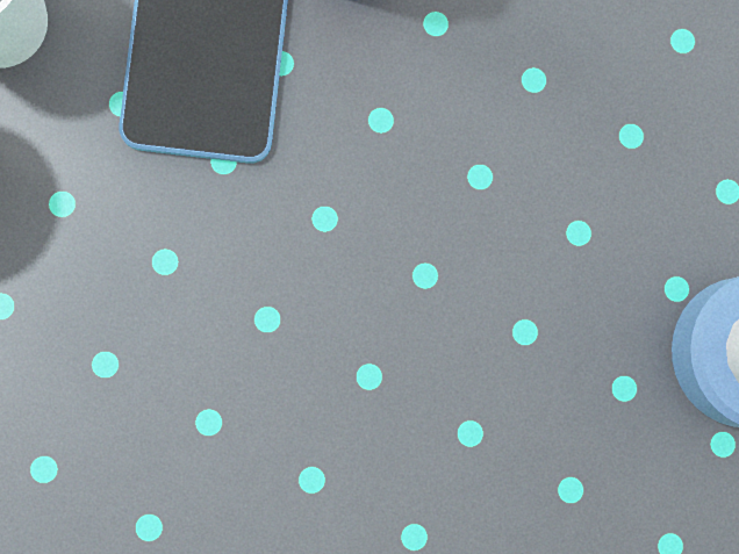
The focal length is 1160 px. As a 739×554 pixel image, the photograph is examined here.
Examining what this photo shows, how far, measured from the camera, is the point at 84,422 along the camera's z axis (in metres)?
0.567

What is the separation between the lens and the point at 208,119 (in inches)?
22.66

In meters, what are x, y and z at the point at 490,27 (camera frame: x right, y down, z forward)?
(0.063, -0.130, 0.600)

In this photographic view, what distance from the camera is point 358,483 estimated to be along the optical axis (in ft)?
1.888

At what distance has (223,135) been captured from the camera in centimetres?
57.5

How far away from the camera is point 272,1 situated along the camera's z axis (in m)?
0.583

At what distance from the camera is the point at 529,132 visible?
597 mm

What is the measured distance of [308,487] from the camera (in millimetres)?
573

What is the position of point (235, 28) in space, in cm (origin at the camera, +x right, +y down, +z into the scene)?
(-6.7, -12.5, 58.0)

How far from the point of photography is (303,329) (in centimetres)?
57.9

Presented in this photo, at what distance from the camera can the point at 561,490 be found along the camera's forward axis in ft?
1.915
